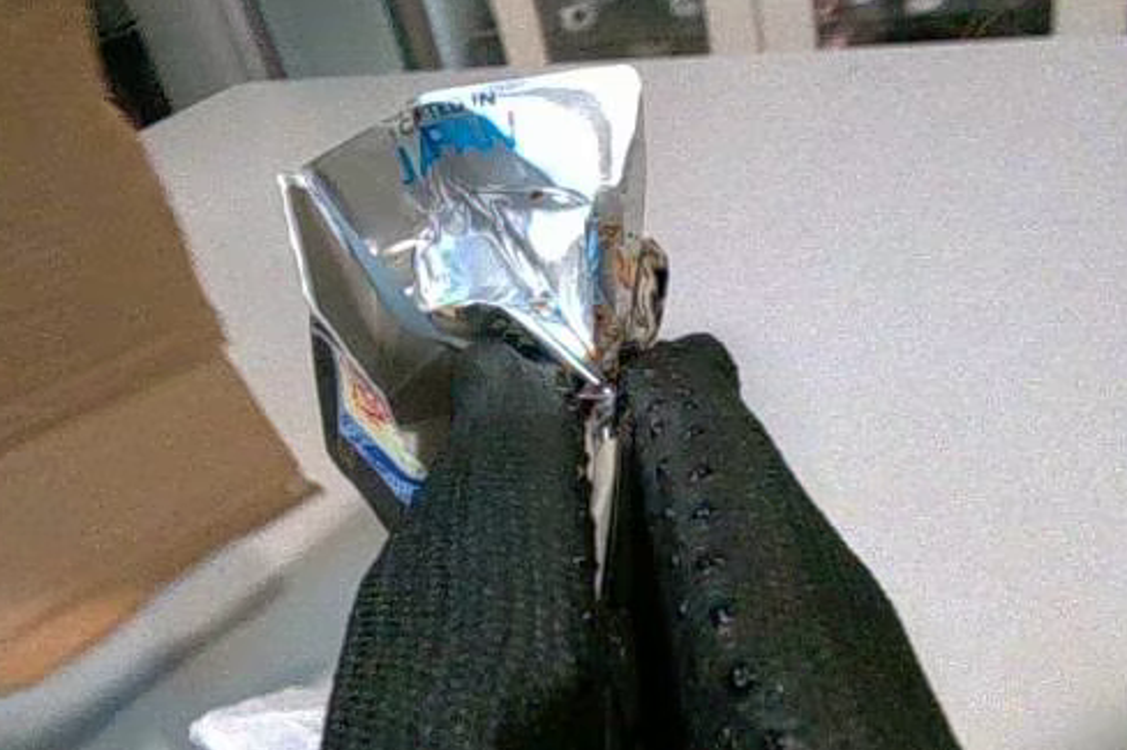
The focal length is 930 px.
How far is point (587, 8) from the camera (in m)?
1.118
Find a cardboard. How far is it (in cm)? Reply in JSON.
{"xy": [8, 368], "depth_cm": 24.3}
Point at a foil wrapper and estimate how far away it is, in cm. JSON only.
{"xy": [481, 213], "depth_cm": 10.9}
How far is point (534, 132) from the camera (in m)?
0.110
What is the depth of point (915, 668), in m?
0.061
